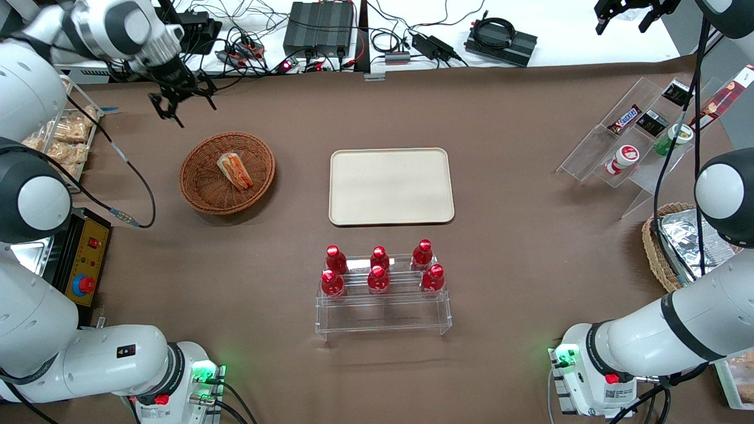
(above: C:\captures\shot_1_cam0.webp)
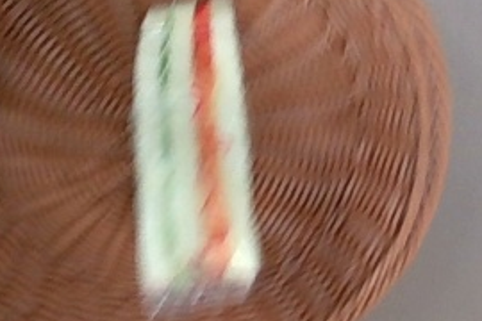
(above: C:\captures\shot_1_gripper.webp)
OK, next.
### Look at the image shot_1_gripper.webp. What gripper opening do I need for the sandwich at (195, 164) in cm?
5.4

